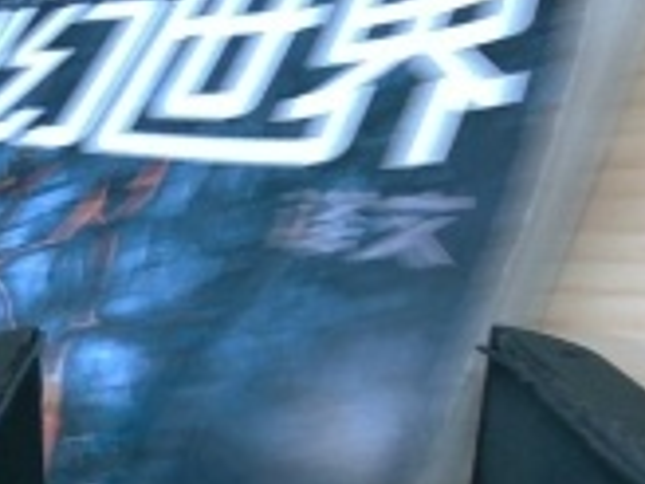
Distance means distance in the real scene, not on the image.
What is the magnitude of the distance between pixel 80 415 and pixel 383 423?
1.93 inches

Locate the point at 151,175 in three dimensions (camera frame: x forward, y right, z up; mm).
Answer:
(152, -31, 12)

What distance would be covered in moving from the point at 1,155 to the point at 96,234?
0.04 meters

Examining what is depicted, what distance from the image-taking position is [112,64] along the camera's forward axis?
0.18 m

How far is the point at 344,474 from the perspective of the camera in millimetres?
103

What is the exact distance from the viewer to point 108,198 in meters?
0.15

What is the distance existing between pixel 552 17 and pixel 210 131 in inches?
2.28

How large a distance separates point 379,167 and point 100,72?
7.7cm

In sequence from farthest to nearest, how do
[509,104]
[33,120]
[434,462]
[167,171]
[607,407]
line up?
1. [33,120]
2. [167,171]
3. [509,104]
4. [434,462]
5. [607,407]

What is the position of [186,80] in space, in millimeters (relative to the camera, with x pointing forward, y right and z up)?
(164, -26, 30)

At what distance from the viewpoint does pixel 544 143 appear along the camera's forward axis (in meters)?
0.12

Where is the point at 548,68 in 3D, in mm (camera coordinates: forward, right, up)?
(123, 29, 23)

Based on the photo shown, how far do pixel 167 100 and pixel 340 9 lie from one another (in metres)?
0.04

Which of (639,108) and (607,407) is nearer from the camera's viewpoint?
(607,407)

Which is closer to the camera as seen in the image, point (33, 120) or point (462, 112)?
point (462, 112)

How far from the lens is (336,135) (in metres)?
0.14

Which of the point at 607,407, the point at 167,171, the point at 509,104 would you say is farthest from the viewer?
the point at 167,171

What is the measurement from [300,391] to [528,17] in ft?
0.20

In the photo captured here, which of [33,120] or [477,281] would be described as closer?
[477,281]

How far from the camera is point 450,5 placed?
0.460 feet

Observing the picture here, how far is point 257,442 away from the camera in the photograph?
110 mm

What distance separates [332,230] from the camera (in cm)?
12.6

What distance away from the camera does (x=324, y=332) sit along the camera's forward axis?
0.12m
